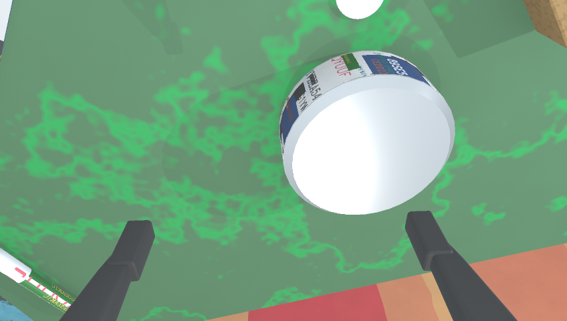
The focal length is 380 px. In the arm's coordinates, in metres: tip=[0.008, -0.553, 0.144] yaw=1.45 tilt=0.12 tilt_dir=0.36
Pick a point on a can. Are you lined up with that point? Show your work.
Can: at (364, 133)
Going straight down, the gripper lands at: (266, 87)
Offset right in the image ≈ 0.043 m
Offset up in the image ≈ -0.008 m
Image right, in the arm's axes = (cos(yaw), sin(yaw)) = (cos(1.45), sin(1.45)) = (0.121, 0.993)
Image up, in the arm's axes = (-sin(yaw), cos(yaw)) = (-0.993, 0.121)
Move = offset right * image right + offset up * image up = 0.043 * (0.121, 0.993) + (-0.008) * (-0.993, 0.121) = (0.013, 0.042) m
New position = tip + move = (0.008, -0.553) + (0.013, 0.042) = (0.021, -0.511) m
Length of the move = sqrt(0.013^2 + 0.042^2) = 0.044 m
Lined up (within 0.02 m)? 0.044 >= 0.02, so no
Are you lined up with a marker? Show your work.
Marker: at (34, 281)
Going straight down, the gripper lands at: (266, 87)
Offset right in the image ≈ -0.166 m
Offset up in the image ≈ -0.134 m
Image right, in the arm's axes = (cos(yaw), sin(yaw)) = (cos(1.45), sin(1.45)) = (0.121, 0.993)
Image up, in the arm's axes = (-sin(yaw), cos(yaw)) = (-0.993, 0.121)
Move = offset right * image right + offset up * image up = -0.166 * (0.121, 0.993) + (-0.134) * (-0.993, 0.121) = (0.113, -0.181) m
New position = tip + move = (0.008, -0.553) + (0.113, -0.181) = (0.121, -0.734) m
Length of the move = sqrt(0.113^2 + (-0.181)^2) = 0.213 m
Lined up (within 0.02 m)? 0.213 >= 0.02, so no
